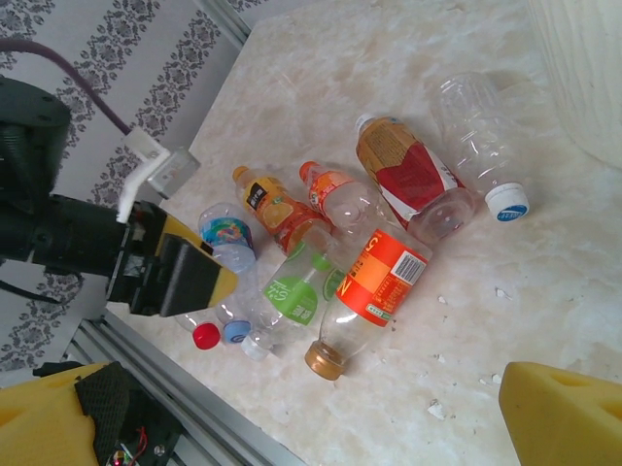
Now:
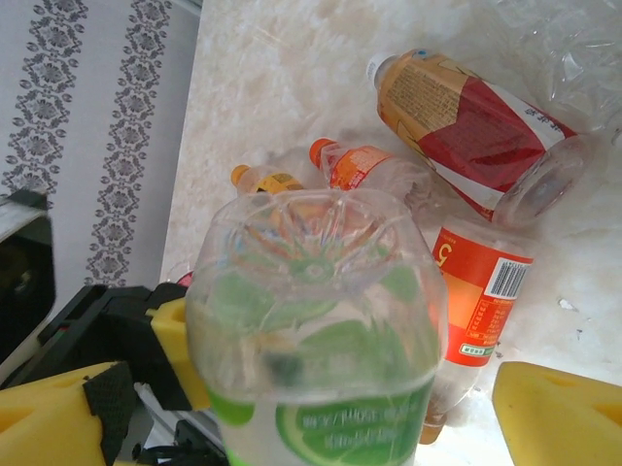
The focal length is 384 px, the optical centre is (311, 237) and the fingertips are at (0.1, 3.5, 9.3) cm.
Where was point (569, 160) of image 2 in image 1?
[458, 202]
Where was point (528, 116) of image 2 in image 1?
[441, 170]
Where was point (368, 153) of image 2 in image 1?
[342, 175]
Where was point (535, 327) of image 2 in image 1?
[420, 312]
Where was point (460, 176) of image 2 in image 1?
[394, 197]
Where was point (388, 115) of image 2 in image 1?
[361, 153]
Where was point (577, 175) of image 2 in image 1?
[467, 219]
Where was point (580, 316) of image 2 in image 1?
[448, 307]
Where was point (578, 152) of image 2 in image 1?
[465, 199]
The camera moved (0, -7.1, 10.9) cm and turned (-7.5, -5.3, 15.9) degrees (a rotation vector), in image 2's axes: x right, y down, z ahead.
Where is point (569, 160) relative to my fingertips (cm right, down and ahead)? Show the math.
In image 1: (458, 202)
Lens distortion: small
Without the rotation = (458, 202) rotated by (7.5, 5.3, -15.9) degrees = (481, 101)
Parallax in x = 481 - 569 = -88 px
Pixels from centre = 481 - 311 = 170 px
Depth = (focal length * move right - pixels from centre * move ahead) / parallax = (384 * 0 - 170 * 10.9) / (-88) = (0 - 1853) / (-88) = -1853 / (-88) = 21.1 cm
Right of the camera ~ 14.4 cm
Down from the camera ~ -4.2 cm
Offset = (right, down, depth) - fingertips = (14.4, -4.2, 21.1) - (0.1, 3.5, 9.3) = (14.3, -7.7, 11.8) cm
Would closing now pinch that exact spot? no
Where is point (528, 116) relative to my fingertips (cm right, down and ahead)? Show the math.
In image 1: (441, 170)
Lens distortion: small
Without the rotation = (441, 170) rotated by (7.5, 5.3, -15.9) degrees = (455, 73)
Parallax in x = 455 - 528 = -73 px
Pixels from centre = 455 - 311 = 144 px
Depth = (focal length * move right - pixels from centre * move ahead) / parallax = (384 * 0 - 144 * 10.9) / (-73) = (0 - 1569.6) / (-73) = -1569.6 / (-73) = 21.5 cm
Right of the camera ~ 12.3 cm
Down from the camera ~ -6.8 cm
Offset = (right, down, depth) - fingertips = (12.3, -6.8, 21.5) - (0.1, 3.5, 9.3) = (12.2, -10.3, 12.2) cm
Would closing now pinch that exact spot? no
